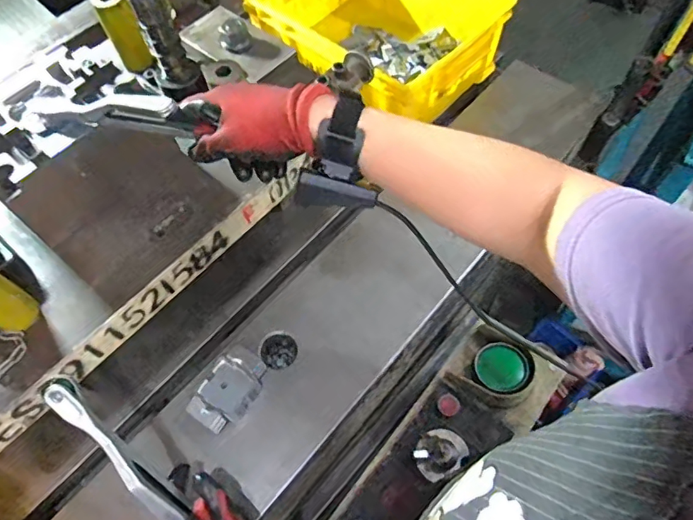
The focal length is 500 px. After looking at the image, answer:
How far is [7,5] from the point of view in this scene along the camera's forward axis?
42.71 inches

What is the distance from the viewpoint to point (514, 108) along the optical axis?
0.897 metres

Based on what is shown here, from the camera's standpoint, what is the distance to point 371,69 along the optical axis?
2.069 feet

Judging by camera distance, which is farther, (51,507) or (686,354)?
(51,507)

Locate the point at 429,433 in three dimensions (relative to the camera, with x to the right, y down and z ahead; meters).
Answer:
(0.111, 0.230, 0.670)

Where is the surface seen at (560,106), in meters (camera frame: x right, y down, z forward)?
(0.363, -0.259, 0.852)

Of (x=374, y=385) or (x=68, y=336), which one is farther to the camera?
(x=374, y=385)

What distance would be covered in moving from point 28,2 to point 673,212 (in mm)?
1288

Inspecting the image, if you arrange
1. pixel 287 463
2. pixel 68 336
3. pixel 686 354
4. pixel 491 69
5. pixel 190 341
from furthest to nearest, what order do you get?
pixel 491 69 > pixel 190 341 > pixel 287 463 > pixel 68 336 > pixel 686 354

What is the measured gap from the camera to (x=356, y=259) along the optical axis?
66.8cm

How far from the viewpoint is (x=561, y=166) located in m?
0.375

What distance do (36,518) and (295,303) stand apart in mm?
375

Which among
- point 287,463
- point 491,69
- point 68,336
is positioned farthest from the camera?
point 491,69

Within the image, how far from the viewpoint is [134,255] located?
1.779 ft

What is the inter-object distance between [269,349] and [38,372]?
10.29 inches

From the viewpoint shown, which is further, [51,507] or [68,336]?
[51,507]

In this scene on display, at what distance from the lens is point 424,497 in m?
0.613

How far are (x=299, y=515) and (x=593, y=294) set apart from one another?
606mm

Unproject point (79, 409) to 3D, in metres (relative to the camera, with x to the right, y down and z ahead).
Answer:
(-0.224, 0.125, 0.421)

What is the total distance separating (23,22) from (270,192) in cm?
86.9

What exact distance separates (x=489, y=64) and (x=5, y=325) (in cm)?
74.8

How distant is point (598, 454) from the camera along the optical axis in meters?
0.275

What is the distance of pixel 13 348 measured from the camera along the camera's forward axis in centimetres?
49.4
